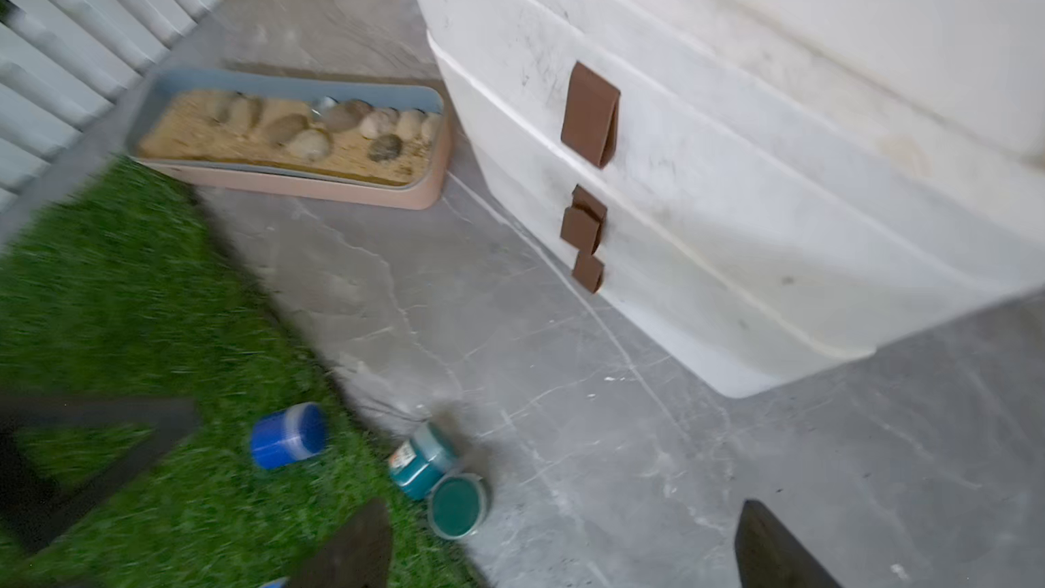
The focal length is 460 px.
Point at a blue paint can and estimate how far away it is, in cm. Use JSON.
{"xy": [289, 436], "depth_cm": 29.9}
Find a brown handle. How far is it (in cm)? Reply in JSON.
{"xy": [589, 135], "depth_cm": 18.2}
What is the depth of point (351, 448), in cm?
32.1
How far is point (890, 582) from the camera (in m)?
0.298
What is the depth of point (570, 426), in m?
0.329
